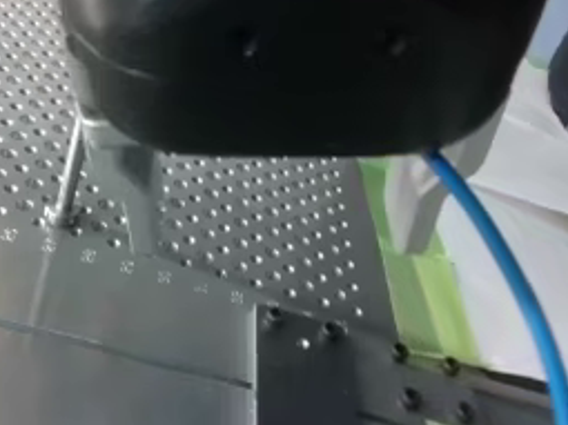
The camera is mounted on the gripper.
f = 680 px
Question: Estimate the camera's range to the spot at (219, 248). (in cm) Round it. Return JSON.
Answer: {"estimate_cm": 38}

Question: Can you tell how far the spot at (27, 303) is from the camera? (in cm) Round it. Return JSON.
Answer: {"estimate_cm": 30}

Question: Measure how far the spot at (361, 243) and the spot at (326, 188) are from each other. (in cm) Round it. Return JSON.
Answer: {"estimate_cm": 6}

